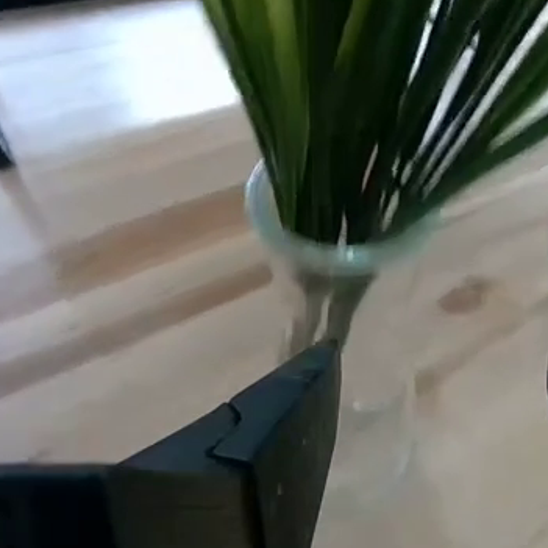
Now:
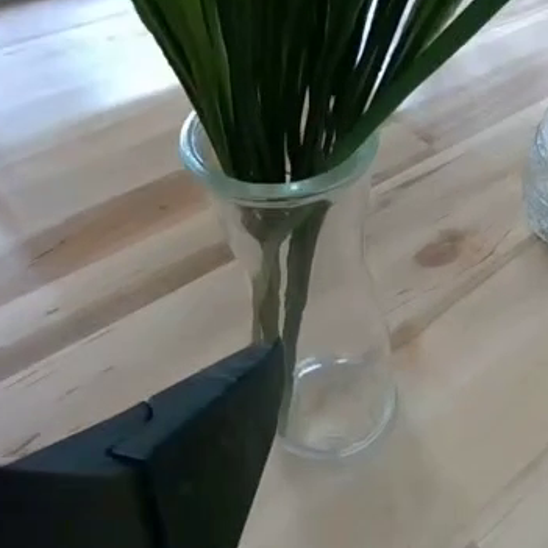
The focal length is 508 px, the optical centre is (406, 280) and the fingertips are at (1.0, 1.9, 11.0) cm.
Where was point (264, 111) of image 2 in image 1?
[333, 178]
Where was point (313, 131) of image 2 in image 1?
[373, 191]
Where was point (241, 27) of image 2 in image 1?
[328, 103]
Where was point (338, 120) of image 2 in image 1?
[400, 190]
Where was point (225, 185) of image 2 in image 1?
[285, 242]
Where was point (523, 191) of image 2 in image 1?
out of view
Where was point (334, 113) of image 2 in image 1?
[398, 182]
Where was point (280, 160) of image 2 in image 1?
[339, 221]
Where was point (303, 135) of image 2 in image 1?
[363, 192]
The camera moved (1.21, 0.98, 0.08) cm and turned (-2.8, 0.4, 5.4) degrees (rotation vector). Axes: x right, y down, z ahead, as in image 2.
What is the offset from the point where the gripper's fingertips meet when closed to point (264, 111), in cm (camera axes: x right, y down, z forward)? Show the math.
Same point in image 1: (333, 178)
Lens distortion: small
With the camera's turn undone = (333, 178) rotated by (2.8, -0.4, -5.4) degrees = (318, 159)
Parallax in x = 318 - 264 = 54 px
Pixels from centre = 318 - 406 = -88 px
Depth = (focal length * move right - pixels from centre * move ahead) / parallax = (508 * 1.21 - (-88) * 0.08) / 54 = (614.68 - (-7.04)) / 54 = 621.72 / 54 = 11.5 cm
Right of the camera = (x - centre x) * depth / focal length = (264 - 406) * 11.5 / 508 = -3.2 cm
Down from the camera = (y - centre y) * depth / focal length = (111 - 280) * 11.5 / 508 = -3.8 cm
From the fingertips = (right, down, depth) - fingertips = (-3.2, -3.8, 11.5) - (1.0, 1.9, 11.0) = (-4.2, -5.7, 0.5) cm
Between the fingers? no
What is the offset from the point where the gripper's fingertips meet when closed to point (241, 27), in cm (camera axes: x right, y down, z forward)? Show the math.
Same point in image 1: (328, 103)
Lens distortion: small
With the camera's turn undone = (328, 103) rotated by (2.8, -0.4, -5.4) degrees = (305, 83)
Parallax in x = 305 - 241 = 64 px
Pixels from centre = 305 - 406 = -101 px
Depth = (focal length * move right - pixels from centre * move ahead) / parallax = (508 * 1.21 - (-101) * 0.08) / 64 = (614.68 - (-8.08)) / 64 = 622.76 / 64 = 9.7 cm
Right of the camera = (x - centre x) * depth / focal length = (241 - 406) * 9.7 / 508 = -3.2 cm
Down from the camera = (y - centre y) * depth / focal length = (27 - 280) * 9.7 / 508 = -4.8 cm
From the fingertips = (right, down, depth) - fingertips = (-3.2, -4.8, 9.7) - (1.0, 1.9, 11.0) = (-4.2, -6.7, -1.3) cm
Between the fingers? no
